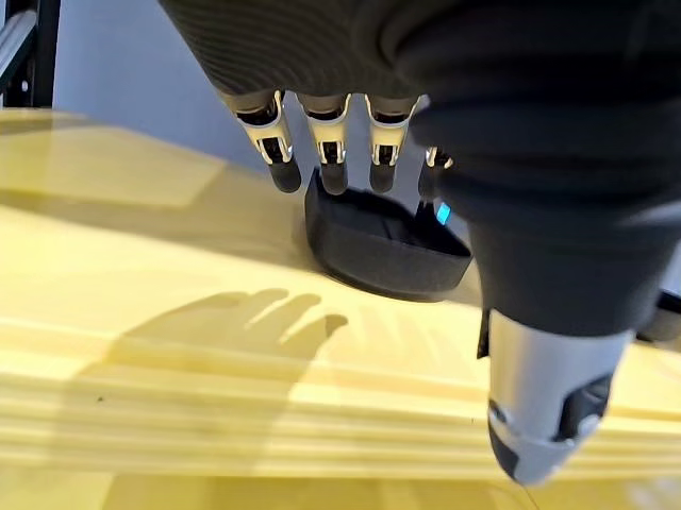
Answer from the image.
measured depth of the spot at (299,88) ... 90 mm
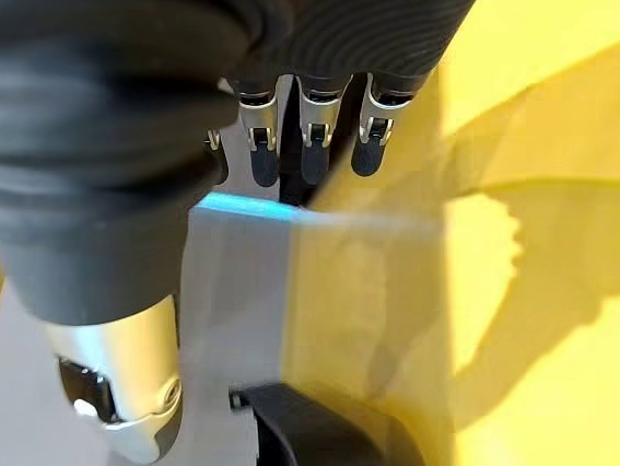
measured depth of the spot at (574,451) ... 127 mm
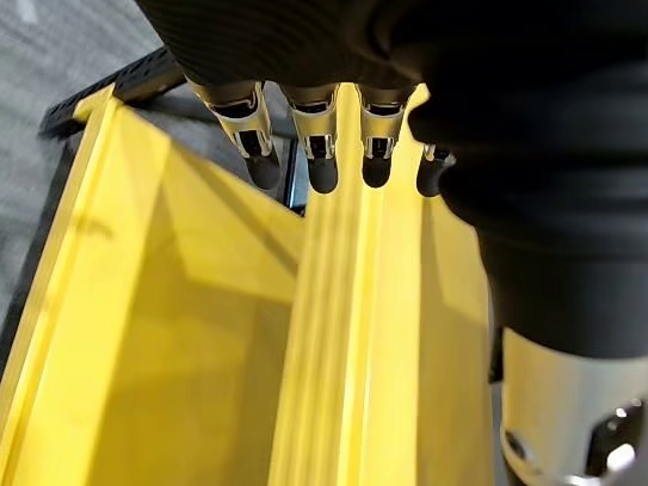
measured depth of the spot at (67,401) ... 374 mm
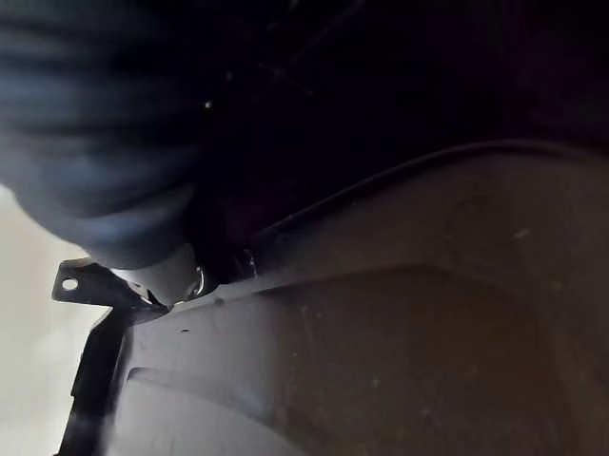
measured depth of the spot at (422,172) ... 87 mm
